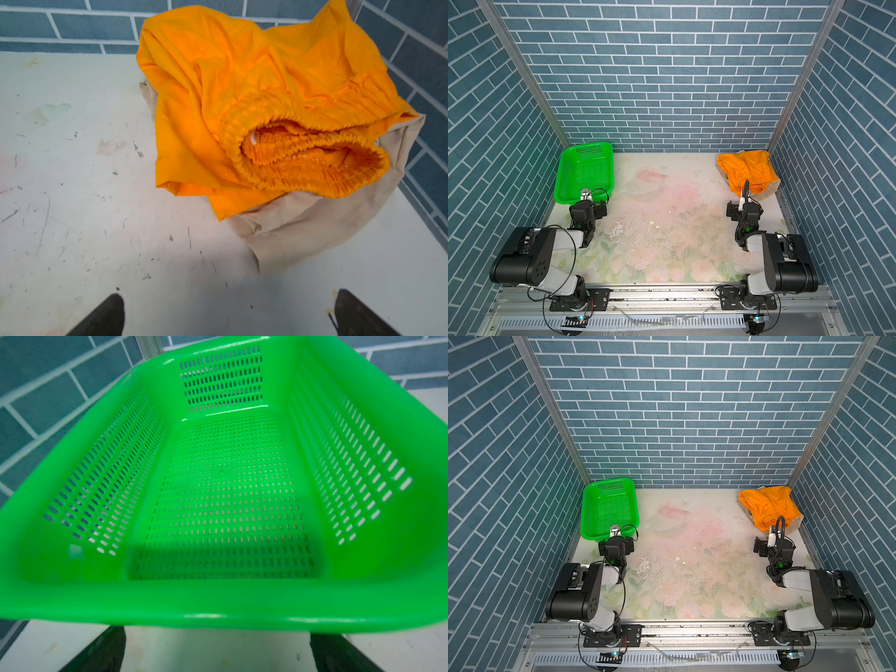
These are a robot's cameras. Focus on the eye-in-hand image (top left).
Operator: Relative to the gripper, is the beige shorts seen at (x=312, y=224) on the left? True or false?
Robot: false
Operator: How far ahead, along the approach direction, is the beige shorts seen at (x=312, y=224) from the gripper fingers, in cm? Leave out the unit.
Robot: 10
